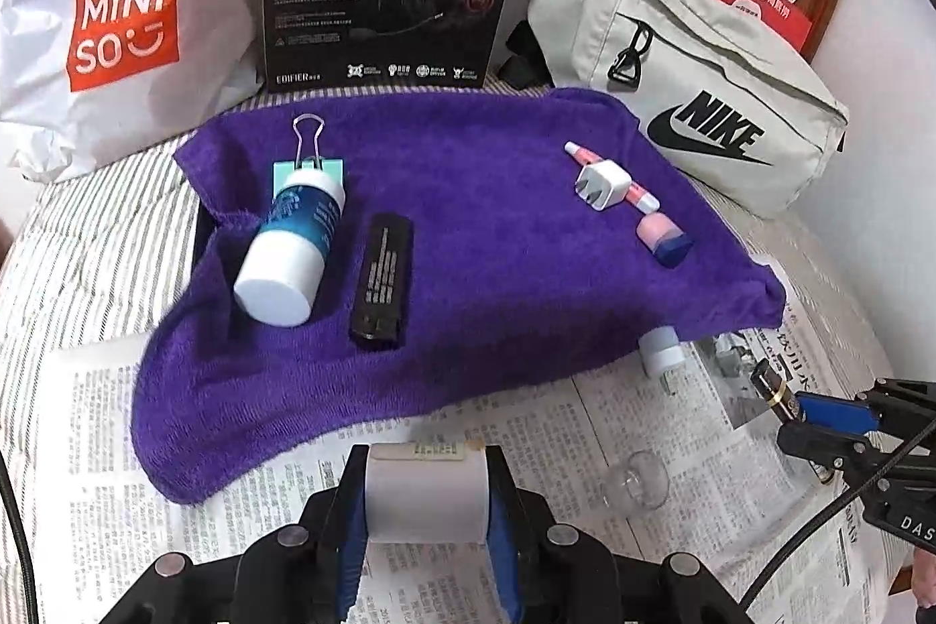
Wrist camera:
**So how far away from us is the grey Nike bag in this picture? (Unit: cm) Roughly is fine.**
25

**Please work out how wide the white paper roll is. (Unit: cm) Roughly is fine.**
3

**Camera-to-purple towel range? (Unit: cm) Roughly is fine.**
21

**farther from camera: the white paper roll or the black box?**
black box

